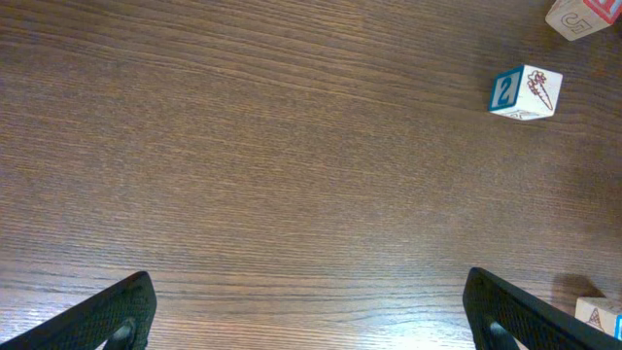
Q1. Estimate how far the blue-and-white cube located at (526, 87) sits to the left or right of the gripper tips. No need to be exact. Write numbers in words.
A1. Right: fifteen centimetres

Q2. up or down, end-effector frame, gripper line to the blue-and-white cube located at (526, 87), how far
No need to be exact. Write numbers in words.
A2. Up: three centimetres

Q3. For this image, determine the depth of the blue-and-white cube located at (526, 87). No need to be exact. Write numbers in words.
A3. Twenty-two centimetres

